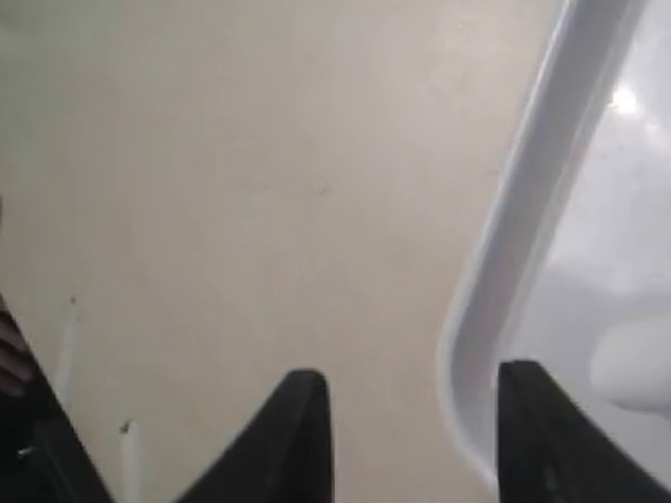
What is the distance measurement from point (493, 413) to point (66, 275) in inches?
14.87

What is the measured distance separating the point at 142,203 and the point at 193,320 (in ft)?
0.276

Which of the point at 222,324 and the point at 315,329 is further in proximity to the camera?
the point at 222,324

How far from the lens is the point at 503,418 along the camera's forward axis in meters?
0.109

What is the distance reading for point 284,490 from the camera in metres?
0.088

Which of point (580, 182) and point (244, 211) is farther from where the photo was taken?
point (244, 211)

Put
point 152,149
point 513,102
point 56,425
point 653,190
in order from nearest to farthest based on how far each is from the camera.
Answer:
point 653,190
point 513,102
point 152,149
point 56,425

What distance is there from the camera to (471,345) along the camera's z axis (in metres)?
0.231

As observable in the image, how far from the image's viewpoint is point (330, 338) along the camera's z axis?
11.84 inches

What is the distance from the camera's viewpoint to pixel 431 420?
10.09 inches

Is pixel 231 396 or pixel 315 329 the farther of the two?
pixel 231 396

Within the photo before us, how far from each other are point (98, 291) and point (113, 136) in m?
0.092

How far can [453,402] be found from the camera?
0.770ft

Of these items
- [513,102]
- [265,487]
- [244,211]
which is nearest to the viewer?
[265,487]

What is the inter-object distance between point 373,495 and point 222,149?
17.0cm

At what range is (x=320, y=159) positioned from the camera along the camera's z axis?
1.006 ft

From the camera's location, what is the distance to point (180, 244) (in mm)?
404

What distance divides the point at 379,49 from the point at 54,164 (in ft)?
1.132

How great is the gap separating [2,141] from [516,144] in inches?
21.46

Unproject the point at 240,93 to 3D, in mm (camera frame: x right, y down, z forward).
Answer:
(-42, -70, 357)

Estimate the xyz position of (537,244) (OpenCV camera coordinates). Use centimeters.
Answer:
(5.5, -0.2, 21.5)

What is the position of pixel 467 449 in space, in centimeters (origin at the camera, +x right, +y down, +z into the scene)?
(3.8, 5.6, 23.0)

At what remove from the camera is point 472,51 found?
24.0 cm
